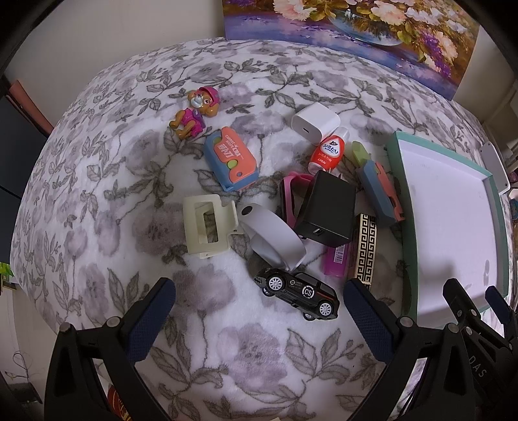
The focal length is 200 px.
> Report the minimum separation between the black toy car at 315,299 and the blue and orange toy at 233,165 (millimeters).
about 78 millimetres
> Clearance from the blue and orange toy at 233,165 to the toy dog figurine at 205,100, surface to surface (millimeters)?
about 23 millimetres
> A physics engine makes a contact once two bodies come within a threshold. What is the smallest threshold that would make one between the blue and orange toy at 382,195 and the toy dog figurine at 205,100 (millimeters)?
about 174 millimetres
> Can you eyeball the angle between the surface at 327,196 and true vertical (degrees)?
about 79 degrees
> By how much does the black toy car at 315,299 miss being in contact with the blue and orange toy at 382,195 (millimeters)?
about 75 millimetres
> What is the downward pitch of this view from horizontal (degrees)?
about 70 degrees
